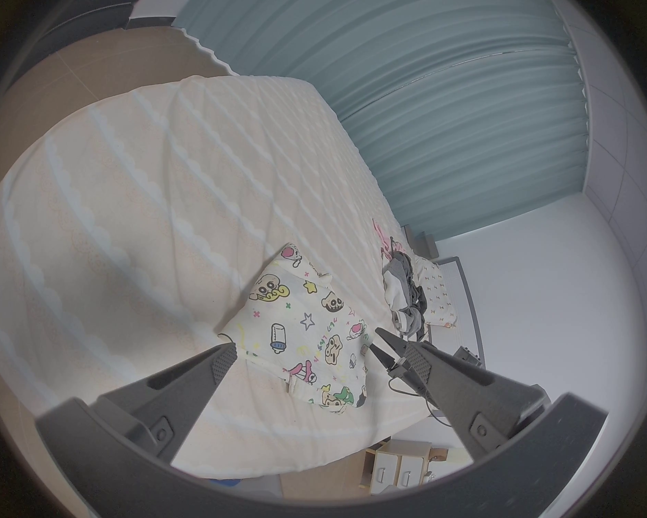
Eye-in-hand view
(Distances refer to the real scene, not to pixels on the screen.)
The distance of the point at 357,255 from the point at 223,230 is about four hundred seven millimetres.
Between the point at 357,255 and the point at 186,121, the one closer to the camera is the point at 186,121.
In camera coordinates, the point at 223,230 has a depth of two hundred fifteen millimetres.
